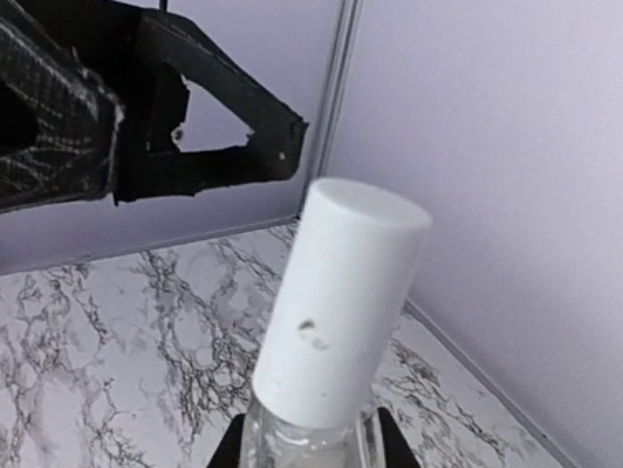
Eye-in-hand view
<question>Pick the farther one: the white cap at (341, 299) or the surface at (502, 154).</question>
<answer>surface at (502, 154)</answer>
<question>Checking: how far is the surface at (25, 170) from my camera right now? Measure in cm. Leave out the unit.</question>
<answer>7.4</answer>
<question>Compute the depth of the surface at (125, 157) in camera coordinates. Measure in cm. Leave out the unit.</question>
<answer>14.8</answer>
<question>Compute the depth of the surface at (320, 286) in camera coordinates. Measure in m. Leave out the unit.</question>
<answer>0.054</answer>
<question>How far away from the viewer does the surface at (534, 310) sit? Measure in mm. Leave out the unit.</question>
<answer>612</answer>
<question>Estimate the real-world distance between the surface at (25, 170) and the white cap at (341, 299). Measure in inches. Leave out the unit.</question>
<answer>2.4</answer>
